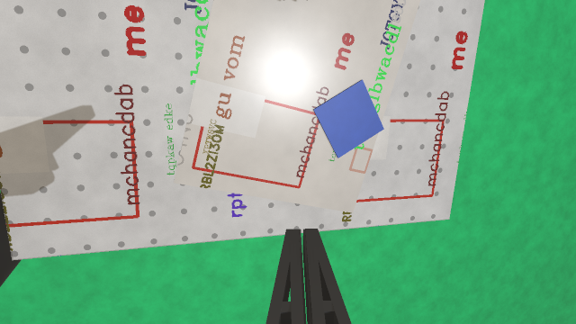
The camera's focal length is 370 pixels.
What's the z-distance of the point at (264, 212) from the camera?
443 mm
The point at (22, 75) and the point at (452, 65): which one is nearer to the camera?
The point at (22, 75)
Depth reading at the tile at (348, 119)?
440 mm
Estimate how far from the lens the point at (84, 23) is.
343 mm
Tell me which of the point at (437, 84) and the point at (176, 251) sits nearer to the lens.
The point at (437, 84)
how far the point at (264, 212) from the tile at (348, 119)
151 mm
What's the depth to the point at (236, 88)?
396 mm
